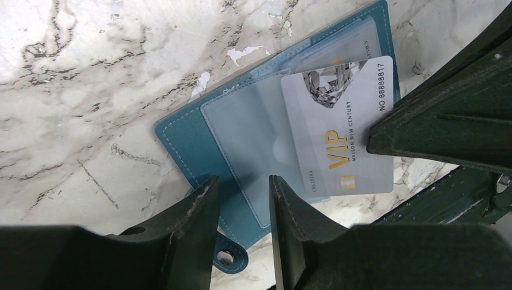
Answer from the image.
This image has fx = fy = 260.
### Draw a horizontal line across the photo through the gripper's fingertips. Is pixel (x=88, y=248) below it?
yes

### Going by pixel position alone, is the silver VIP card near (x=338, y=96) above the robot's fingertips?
yes

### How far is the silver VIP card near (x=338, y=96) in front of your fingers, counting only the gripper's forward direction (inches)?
1.1 inches

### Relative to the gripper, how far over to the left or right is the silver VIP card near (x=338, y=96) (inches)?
right 2.0 inches

